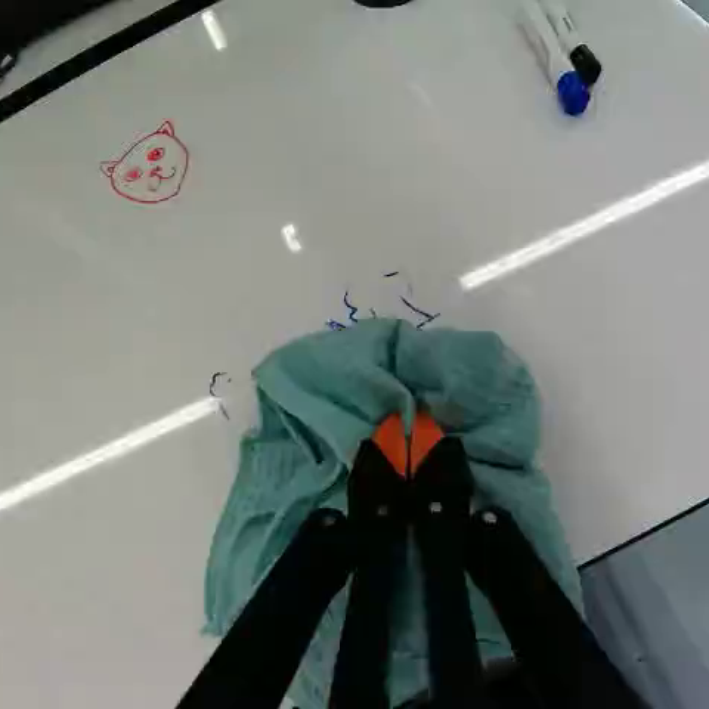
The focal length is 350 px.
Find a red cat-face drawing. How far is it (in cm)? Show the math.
Position in the image: (148, 173)
Opposite edges: (117, 193), (186, 148)
Apparent span = √((186 − 117)² + (193 − 148)²) = 82 px
True span ≈ 7.1 cm
Depth = focal length × true span / apparent span = 350 × 7.1 / 82 = 30.3 cm
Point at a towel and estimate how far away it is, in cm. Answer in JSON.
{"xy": [328, 384], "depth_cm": 19.3}
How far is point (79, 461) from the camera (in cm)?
24.1
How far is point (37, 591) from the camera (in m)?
0.219
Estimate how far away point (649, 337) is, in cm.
21.6
